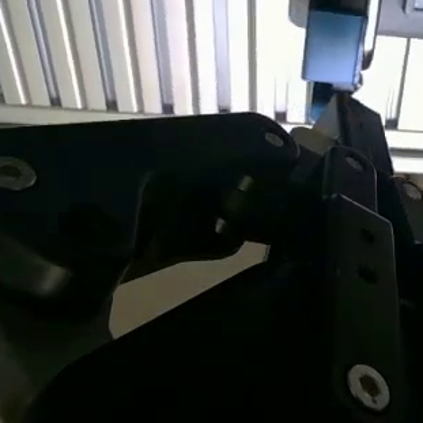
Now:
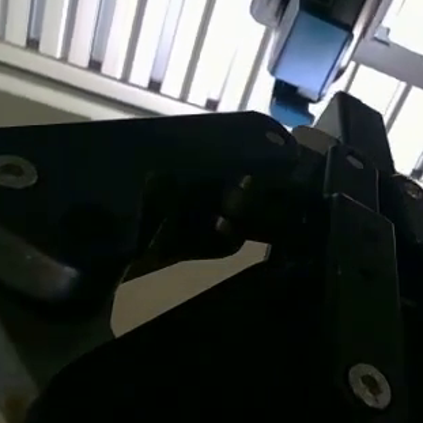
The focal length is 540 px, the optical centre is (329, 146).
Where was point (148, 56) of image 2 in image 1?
[211, 90]
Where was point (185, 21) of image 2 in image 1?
[234, 45]
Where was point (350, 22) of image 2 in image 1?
[361, 6]
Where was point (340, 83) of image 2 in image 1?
[396, 62]
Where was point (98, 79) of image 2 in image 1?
hidden
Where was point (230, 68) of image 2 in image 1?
[287, 78]
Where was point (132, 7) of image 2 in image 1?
[184, 47]
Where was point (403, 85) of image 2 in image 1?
out of view
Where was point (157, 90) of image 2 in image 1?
hidden
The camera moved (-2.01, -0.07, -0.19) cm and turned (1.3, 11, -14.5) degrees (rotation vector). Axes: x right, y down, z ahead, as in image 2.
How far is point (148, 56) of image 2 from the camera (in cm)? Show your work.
Match in image 1: (211, 90)
Lens distortion: small
Without the rotation = (211, 90) rotated by (-1.3, -11, 14.5) degrees = (116, 56)
Shift in x = 116 - 148 = -32 px
Pixels from centre = 116 - 329 = -213 px
Depth = (focal length × move right - pixels from centre × move ahead) / shift = (540 × (-2.01) - (-213) × (-0.19)) / (-32) = (-1085.4 - 40.47) / (-32) = -1125.87 / (-32) = 35.2 cm
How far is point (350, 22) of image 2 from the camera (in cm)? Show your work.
Match in image 1: (361, 6)
Lens distortion: small
Without the rotation = (361, 6) rotated by (-1.3, -11, 14.5) degrees = (291, 18)
Shift in x = 291 - 350 = -59 px
Pixels from centre = 291 - 329 = -38 px
Depth = (focal length × move right - pixels from centre × move ahead) / shift = (540 × (-2.01) - (-38) × (-0.19)) / (-59) = (-1085.4 - 7.22) / (-59) = -1092.62 / (-59) = 18.5 cm
